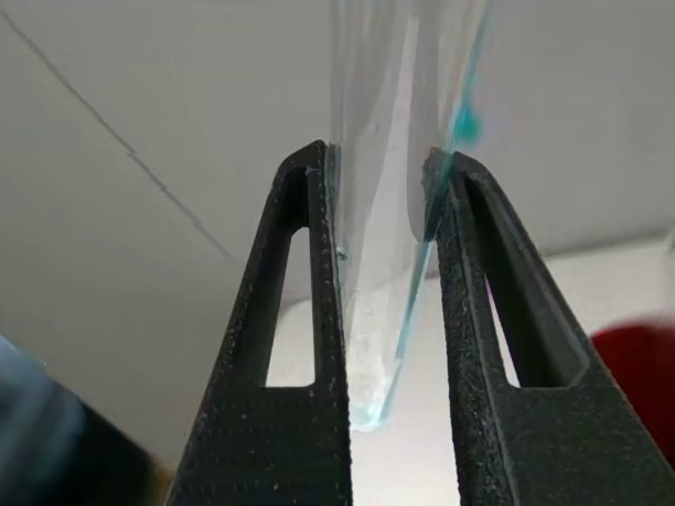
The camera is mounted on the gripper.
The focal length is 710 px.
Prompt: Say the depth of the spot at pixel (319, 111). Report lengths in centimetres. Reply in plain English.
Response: It's 46.6 cm away.

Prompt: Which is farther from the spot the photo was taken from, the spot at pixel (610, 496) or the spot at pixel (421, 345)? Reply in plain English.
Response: The spot at pixel (421, 345) is deeper.

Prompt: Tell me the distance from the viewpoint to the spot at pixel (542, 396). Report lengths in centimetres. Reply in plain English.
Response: Looks like 8.2 cm.

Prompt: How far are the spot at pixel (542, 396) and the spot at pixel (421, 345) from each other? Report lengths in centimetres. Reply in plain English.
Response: It's about 43.4 cm.

